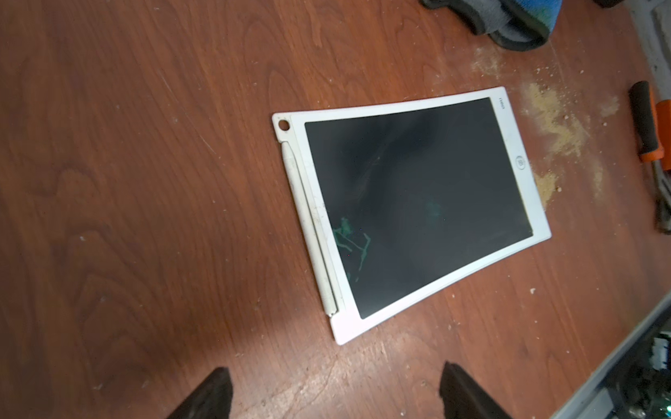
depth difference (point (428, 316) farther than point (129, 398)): 7.2 centimeters
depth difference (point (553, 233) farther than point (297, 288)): 10.3 centimeters
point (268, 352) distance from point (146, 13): 22.0 centimeters
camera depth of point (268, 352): 17.0 centimeters
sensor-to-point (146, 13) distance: 18.3 centimeters
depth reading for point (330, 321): 18.7 centimeters
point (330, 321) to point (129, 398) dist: 11.8 centimeters
